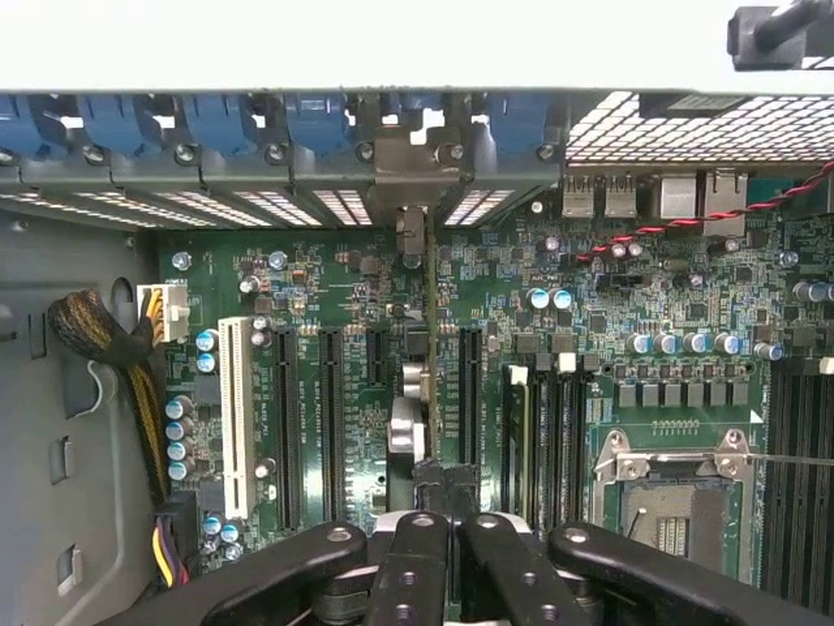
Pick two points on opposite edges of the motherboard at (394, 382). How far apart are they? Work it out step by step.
Physical size ≈ 27.5 cm
Edge pixels: (168, 377), (771, 392)
Size in pixels = √((771 - 168)² + (392 - 377)²) = 603 px
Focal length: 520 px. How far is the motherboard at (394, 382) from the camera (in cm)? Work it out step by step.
Depth = focal length × physical size / size in pixels = 520 × 27.5 / 603 = 23.7 cm
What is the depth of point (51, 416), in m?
0.165
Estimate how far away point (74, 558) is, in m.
0.176
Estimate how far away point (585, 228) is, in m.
0.226
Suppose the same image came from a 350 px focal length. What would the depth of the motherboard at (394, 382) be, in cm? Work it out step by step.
Depth = focal length × physical size / size in pixels = 350 × 27.5 / 603 = 16.0 cm
